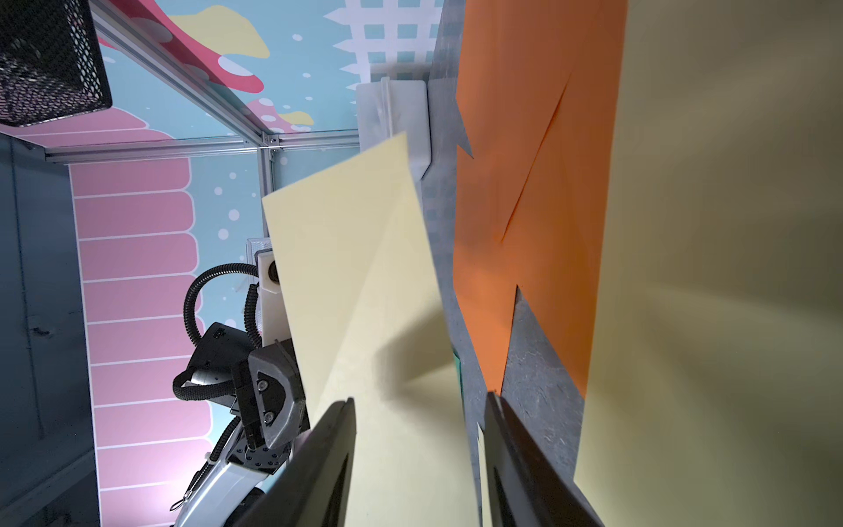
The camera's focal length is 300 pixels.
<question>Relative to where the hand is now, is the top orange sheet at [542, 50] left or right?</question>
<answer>It's right for the top orange sheet at [542, 50].</answer>
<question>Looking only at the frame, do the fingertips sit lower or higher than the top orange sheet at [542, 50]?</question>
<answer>The fingertips are lower in the frame.</answer>
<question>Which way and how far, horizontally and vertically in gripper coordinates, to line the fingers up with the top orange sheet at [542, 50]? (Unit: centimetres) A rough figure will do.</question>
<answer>You'd move 6 centimetres to the right and 11 centimetres up.</answer>
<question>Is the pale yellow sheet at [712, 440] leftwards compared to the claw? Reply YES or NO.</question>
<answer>NO</answer>
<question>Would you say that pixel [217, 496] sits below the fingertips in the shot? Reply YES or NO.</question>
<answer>YES.</answer>
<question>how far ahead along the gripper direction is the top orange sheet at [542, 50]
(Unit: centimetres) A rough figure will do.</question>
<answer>Approx. 11 centimetres.</answer>
